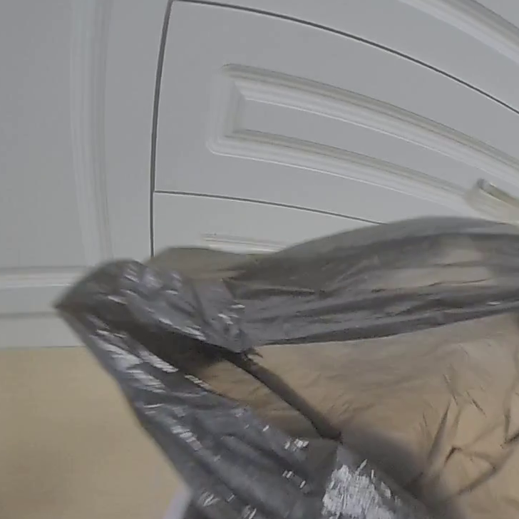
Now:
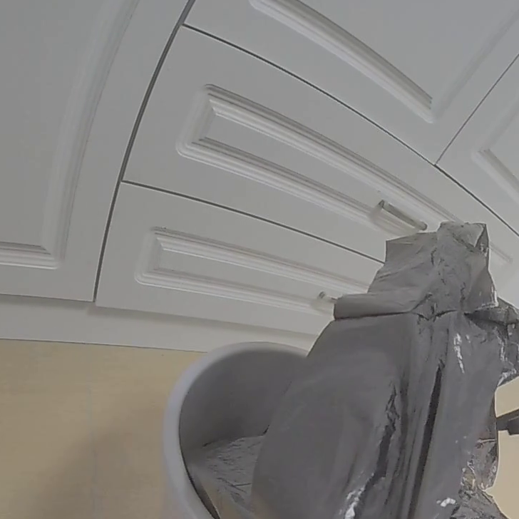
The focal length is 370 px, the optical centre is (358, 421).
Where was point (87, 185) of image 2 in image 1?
[119, 201]
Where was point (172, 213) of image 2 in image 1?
[220, 218]
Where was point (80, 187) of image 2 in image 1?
[112, 204]
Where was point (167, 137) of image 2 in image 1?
[195, 135]
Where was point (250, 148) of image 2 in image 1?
[300, 133]
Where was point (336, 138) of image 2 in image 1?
[412, 107]
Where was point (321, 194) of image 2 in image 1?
[400, 177]
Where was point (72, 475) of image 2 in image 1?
[136, 494]
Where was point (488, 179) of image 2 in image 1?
out of view
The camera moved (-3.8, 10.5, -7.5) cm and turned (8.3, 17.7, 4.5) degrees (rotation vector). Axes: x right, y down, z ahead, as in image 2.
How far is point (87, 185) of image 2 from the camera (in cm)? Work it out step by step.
In image 1: (119, 201)
Lens distortion: too large to triangulate
Estimated depth ≈ 31.4 cm
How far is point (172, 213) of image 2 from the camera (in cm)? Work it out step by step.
In image 1: (220, 218)
Lens distortion: too large to triangulate
Estimated depth ≈ 39.6 cm
